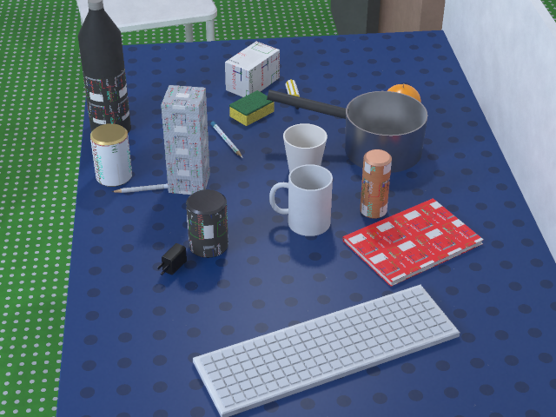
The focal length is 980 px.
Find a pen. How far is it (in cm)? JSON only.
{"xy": [142, 188], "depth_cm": 198.2}
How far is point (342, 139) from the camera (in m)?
2.13
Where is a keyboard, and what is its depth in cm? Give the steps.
Position in the image: (322, 350)
Endpoints: (207, 388), (441, 310)
Size in pixels = √((441 - 207)² + (388 - 310)²) = 247 px
Real size ≈ 43.1 cm
Depth = focal length · real size / size in pixels = 980 · 43.1 / 247 = 171.0 cm
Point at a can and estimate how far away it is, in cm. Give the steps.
Position in the image: (111, 155)
Endpoints: (107, 124), (116, 186)
Size in pixels = √((116 - 107)² + (186 - 124)²) = 63 px
Real size ≈ 12.6 cm
Depth = focal length · real size / size in pixels = 980 · 12.6 / 63 = 196.0 cm
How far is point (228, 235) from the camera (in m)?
1.84
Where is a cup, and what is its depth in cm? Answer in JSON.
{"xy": [304, 145], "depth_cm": 204.6}
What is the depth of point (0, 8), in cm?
424.1
